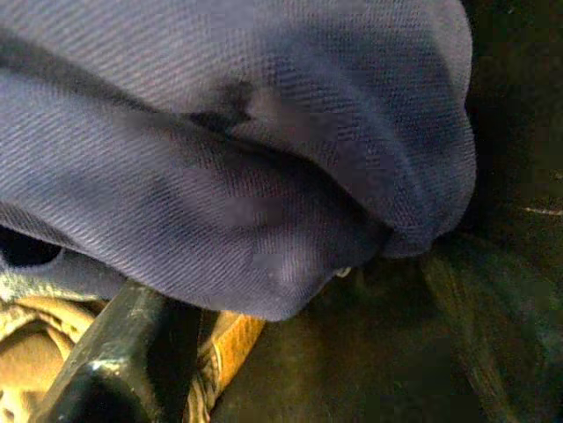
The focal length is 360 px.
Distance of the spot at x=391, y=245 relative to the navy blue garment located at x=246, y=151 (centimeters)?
3.7cm
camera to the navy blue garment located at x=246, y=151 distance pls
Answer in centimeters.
6.4cm
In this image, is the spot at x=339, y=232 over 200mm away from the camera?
no
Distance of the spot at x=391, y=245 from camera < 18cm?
yes
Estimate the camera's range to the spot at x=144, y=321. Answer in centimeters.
6.2cm
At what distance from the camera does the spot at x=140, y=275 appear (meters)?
0.061m
